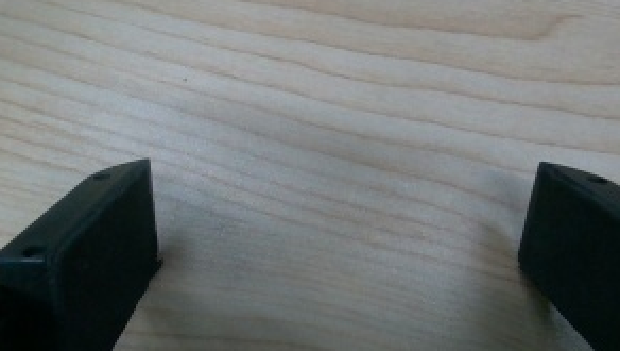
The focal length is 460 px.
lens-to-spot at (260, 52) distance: 127 millimetres
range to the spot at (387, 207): 107 millimetres
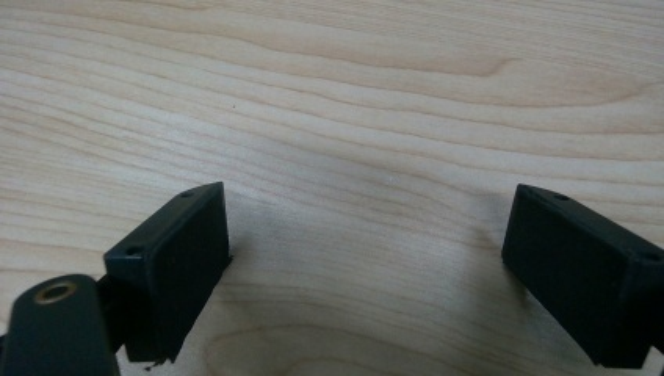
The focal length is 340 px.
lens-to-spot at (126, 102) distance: 128 millimetres
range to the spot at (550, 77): 133 millimetres
